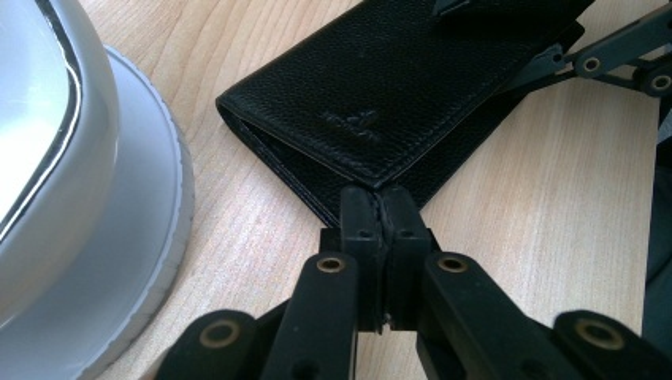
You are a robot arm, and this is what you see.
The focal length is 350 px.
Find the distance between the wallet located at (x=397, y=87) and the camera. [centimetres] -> About 12.8 centimetres from the camera.
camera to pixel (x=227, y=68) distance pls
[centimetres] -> I'd say 17.1 centimetres.
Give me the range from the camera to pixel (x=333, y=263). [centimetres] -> It's 7.3 centimetres away.
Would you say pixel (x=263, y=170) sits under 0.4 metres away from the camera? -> yes
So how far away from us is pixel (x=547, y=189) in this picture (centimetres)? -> Around 17.1 centimetres.
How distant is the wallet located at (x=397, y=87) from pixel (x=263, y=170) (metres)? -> I'd say 0.068 metres.
